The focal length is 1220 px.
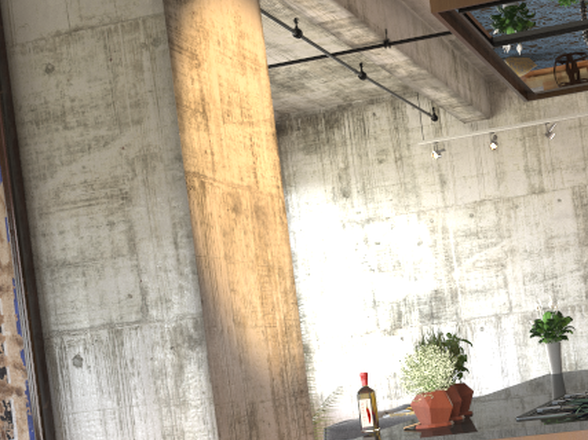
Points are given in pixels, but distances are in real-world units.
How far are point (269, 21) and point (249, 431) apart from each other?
7458mm

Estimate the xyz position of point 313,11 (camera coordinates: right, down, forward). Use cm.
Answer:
(19, -186, 1133)

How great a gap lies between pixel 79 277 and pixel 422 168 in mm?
11369

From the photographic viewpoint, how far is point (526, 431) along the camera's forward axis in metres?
3.44

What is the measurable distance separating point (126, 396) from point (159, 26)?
204 centimetres

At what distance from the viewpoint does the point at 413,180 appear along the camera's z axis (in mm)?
17890

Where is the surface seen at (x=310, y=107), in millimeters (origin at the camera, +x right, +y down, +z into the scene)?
(259, -1640, 18409)

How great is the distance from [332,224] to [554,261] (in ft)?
11.0

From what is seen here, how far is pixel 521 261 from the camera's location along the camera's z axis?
17252 millimetres

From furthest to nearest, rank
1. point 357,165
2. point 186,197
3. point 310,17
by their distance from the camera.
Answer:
point 357,165
point 310,17
point 186,197

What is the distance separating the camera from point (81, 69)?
705cm

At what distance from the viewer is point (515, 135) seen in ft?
57.1

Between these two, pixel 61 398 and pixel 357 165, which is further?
pixel 357 165

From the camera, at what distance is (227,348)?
273 inches

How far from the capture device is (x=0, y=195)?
7.11 meters

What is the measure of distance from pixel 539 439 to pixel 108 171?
4027 mm

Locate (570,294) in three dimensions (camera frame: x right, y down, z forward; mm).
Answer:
(3897, 1043, 16965)

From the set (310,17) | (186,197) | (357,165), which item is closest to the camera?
(186,197)

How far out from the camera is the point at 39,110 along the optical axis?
7.13 metres

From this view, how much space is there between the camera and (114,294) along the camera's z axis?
22.6 feet

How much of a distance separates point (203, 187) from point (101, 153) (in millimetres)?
587

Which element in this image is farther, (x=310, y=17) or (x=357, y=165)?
(x=357, y=165)
